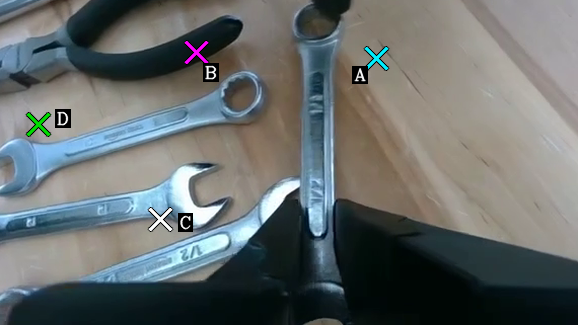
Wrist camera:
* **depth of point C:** 117 mm
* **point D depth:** 138 mm
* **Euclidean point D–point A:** 140 mm
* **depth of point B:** 129 mm
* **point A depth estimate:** 118 mm
